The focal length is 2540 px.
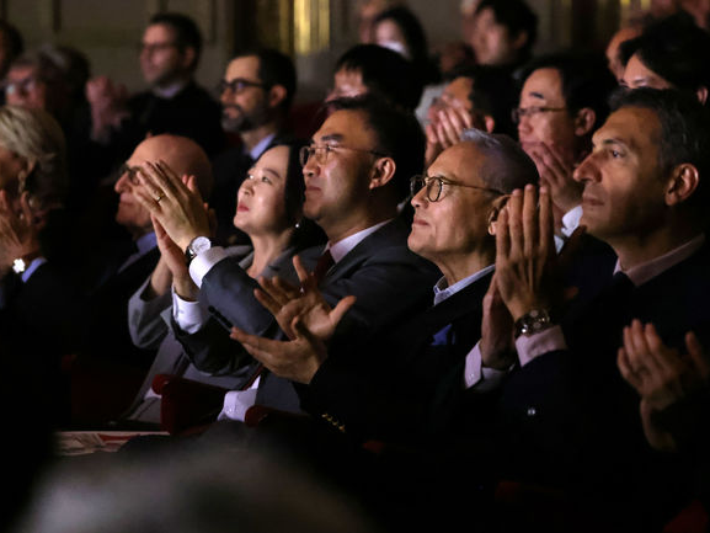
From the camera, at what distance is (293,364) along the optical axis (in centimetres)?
472

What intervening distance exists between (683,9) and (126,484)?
26.3 feet

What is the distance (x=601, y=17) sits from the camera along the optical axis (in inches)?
500

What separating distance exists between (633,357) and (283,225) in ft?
8.64

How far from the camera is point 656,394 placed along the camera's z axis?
140 inches

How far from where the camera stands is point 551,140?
6410 mm

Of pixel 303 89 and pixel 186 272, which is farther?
pixel 303 89

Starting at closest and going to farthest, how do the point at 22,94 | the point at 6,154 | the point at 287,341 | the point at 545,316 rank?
the point at 545,316, the point at 287,341, the point at 6,154, the point at 22,94

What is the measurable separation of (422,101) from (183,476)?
24.0 ft

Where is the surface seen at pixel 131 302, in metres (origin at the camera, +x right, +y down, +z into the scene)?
(-0.56, 0.09, 6.37)

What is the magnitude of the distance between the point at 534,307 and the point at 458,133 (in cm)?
245

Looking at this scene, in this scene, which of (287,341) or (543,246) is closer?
(543,246)

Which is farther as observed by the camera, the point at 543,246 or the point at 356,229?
the point at 356,229

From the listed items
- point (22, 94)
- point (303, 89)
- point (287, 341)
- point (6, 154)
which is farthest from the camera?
point (303, 89)

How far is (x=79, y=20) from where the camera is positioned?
42.8 ft

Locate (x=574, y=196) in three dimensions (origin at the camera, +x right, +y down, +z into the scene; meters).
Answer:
(0.50, -0.16, 5.80)

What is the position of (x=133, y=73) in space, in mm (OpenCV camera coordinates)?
(-1126, -982, 12916)

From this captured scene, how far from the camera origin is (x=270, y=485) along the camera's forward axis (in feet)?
5.63

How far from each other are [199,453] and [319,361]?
110 inches

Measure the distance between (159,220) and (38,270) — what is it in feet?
4.21

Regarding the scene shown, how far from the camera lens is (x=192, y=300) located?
18.5ft

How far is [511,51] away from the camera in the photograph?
31.3 feet

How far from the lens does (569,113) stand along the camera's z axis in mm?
6457
